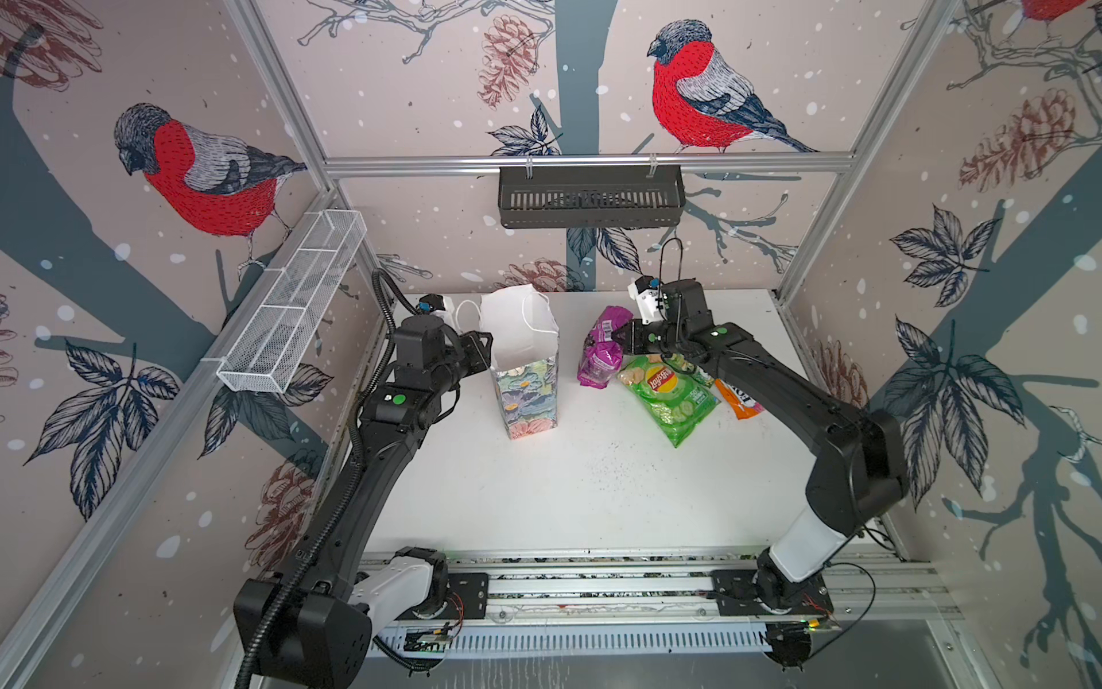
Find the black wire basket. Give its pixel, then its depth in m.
(553, 196), 1.080 m
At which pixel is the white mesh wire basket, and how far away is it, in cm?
(264, 355), 71.5 cm
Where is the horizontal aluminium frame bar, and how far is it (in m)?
(333, 160), 0.946 m
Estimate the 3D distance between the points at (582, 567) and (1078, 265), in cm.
86.1
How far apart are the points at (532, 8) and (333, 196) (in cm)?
59.0
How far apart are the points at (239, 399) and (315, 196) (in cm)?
47.9
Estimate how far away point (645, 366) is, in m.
0.98
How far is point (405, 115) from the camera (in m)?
0.89
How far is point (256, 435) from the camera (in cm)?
77.4
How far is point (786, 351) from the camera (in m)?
1.12
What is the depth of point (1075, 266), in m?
0.53
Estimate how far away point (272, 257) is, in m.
0.81
